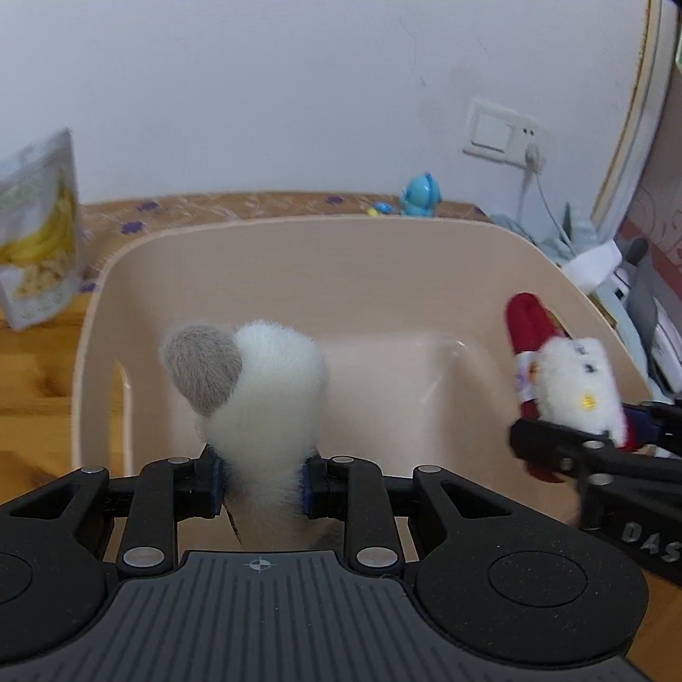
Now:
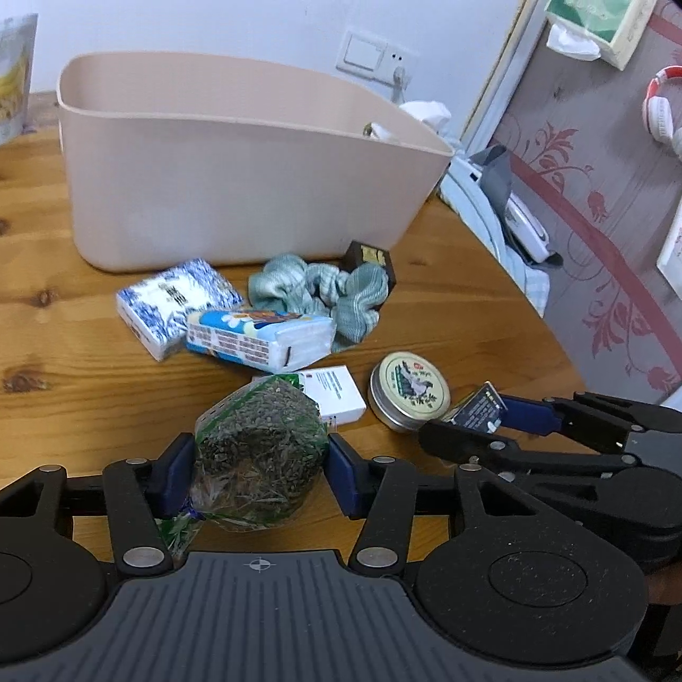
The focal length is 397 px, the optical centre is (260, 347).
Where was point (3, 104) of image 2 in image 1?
[46, 265]
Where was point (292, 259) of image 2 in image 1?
hidden
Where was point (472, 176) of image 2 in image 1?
[618, 293]
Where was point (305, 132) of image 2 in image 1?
hidden
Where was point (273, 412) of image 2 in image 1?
out of view
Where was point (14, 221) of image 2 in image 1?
hidden
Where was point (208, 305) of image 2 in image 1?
out of view
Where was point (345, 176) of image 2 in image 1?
hidden
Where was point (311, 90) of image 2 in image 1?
[468, 251]
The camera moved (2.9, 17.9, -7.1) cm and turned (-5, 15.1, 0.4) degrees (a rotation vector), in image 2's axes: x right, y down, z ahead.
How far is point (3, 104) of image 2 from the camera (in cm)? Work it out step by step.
Same point in image 1: (46, 265)
Lens distortion: too large to triangulate
Depth by eye ≈ 31.1 cm
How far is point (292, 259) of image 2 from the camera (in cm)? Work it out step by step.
Same point in image 1: hidden, so can't triangulate
Depth by eye ≈ 27.6 cm
